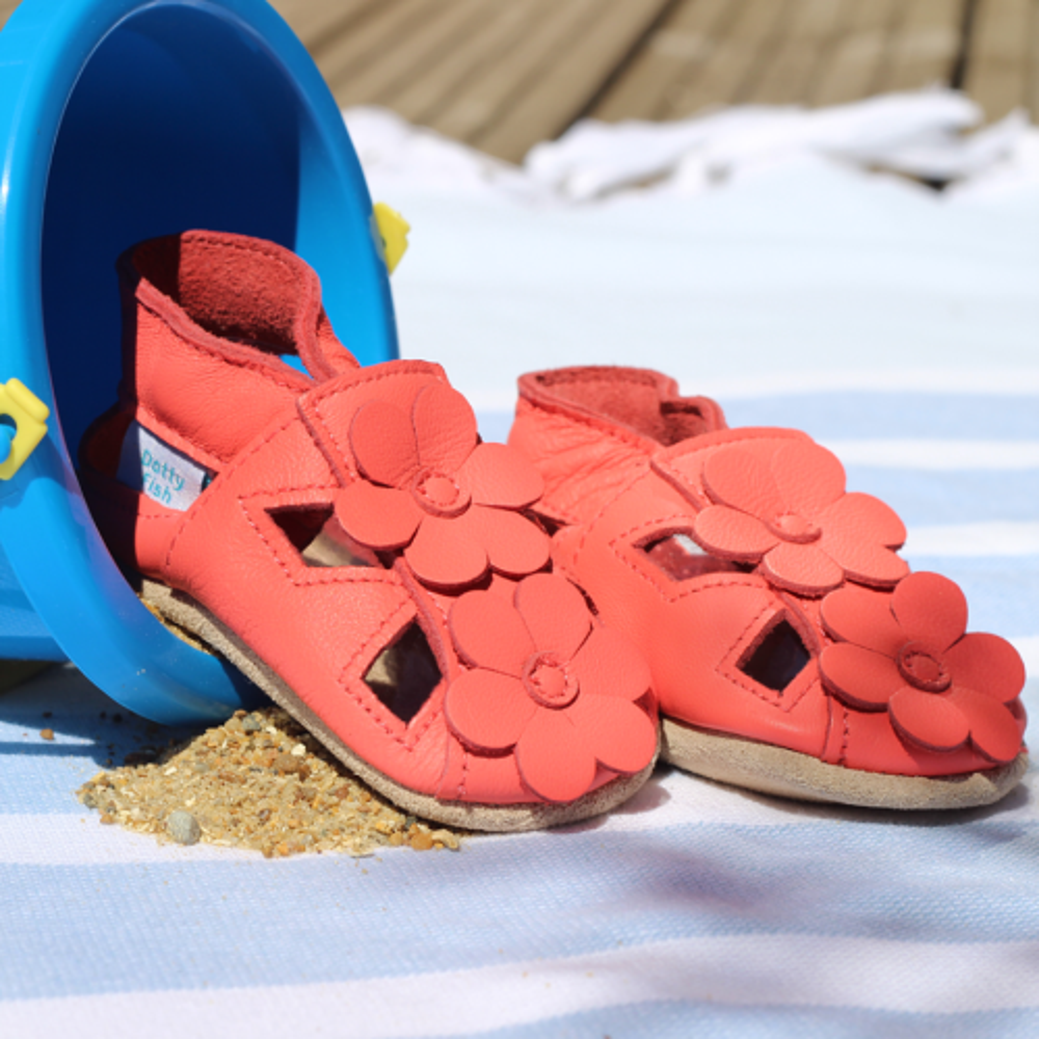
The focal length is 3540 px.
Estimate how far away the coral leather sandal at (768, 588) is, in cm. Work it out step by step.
Edge pixels: (541, 370), (931, 809)
Real span ≈ 11.8 cm
Span in pixels = √((931 - 541)² + (809 - 370)²) = 587 px
Depth = focal length · real span / span in pixels = 3540 · 11.8 / 587 = 71.2 cm
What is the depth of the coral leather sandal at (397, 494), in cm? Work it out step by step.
Edge pixels: (121, 305), (657, 754)
Real span ≈ 13.9 cm
Span in pixels = √((657 - 121)² + (754 - 305)²) = 699 px
Depth = focal length · real span / span in pixels = 3540 · 13.9 / 699 = 70.4 cm
